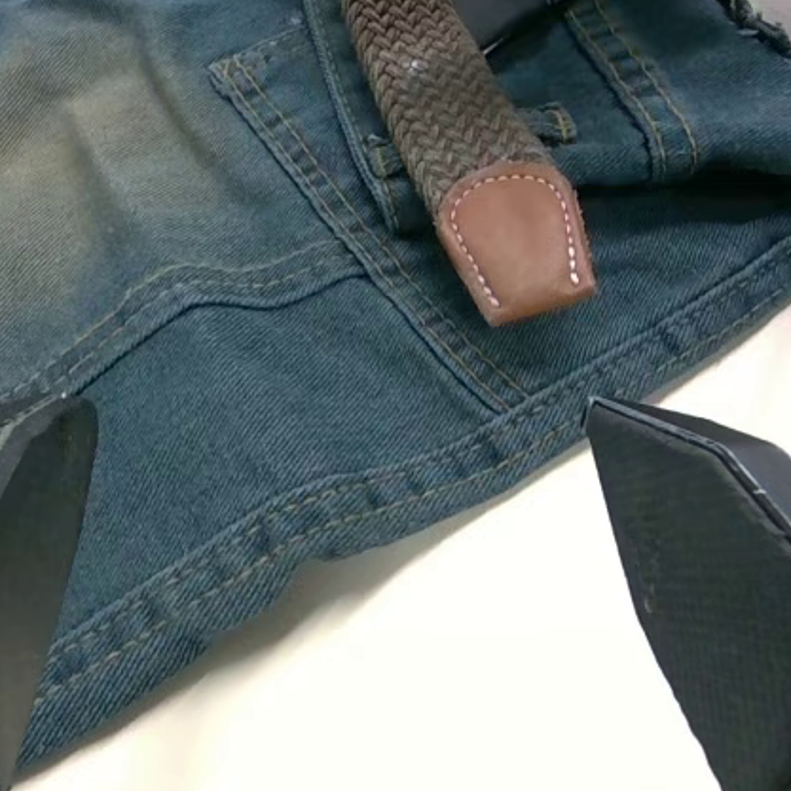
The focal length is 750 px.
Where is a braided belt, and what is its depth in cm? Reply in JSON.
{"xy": [503, 207], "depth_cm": 17.2}
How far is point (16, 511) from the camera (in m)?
0.070
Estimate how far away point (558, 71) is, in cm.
21.1
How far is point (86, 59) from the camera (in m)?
0.255
